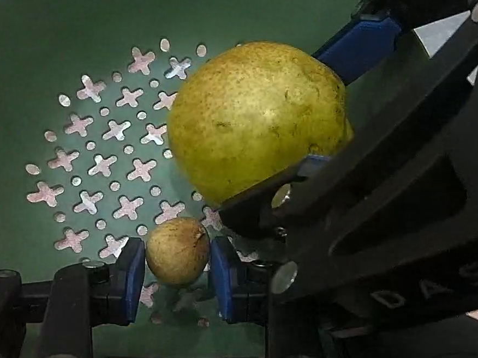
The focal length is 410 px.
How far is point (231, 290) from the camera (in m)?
0.10
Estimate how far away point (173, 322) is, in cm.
16.6
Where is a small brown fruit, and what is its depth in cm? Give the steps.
Pixel: (178, 247)
Edges: (177, 217), (177, 285)
Apparent span = 285 - 217 = 68 px
Actual span ≈ 2.5 cm
Distance = focal length · actual span / apparent span = 410 · 2.5 / 68 = 15.1 cm
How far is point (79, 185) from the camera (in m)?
0.19
